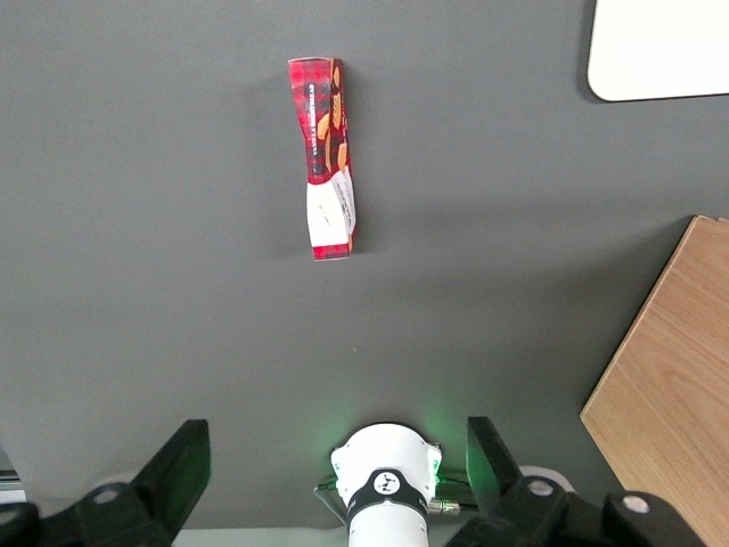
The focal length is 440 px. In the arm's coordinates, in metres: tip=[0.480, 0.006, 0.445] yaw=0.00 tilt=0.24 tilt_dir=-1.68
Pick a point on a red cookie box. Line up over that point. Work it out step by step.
Red cookie box: at (322, 161)
Spot straight below the gripper: (364, 184)
Error right in the picture ≈ -0.041 m
Error up in the picture ≈ 0.045 m
Picture right, in the arm's axes = (cos(yaw), sin(yaw)) = (cos(0.00), sin(0.00)) = (1.000, 0.000)
Picture up, in the arm's axes = (-sin(yaw), cos(yaw)) = (0.000, 1.000)
Move = error right · picture right + error up · picture up = -0.041 · (1.000, 0.000) + 0.045 · (0.000, 1.000) = (-0.041, 0.045) m
Target = tip + move = (0.480, 0.006) + (-0.041, 0.045) = (0.439, 0.051) m
Distance to move = √((-0.041)² + 0.045²) = 0.061 m
Lined up to begin with (within 0.02 m)? 0.061 ≥ 0.02, so no
